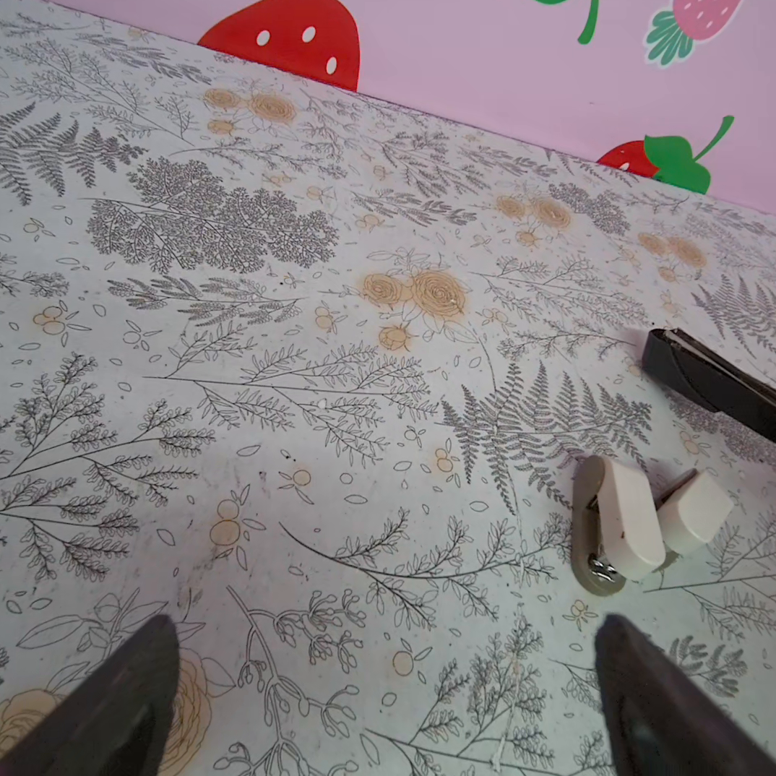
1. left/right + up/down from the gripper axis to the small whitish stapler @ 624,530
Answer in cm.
right: 11.2 centimetres and down: 8.0 centimetres
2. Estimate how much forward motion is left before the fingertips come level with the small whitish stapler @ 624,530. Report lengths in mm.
about 108 millimetres
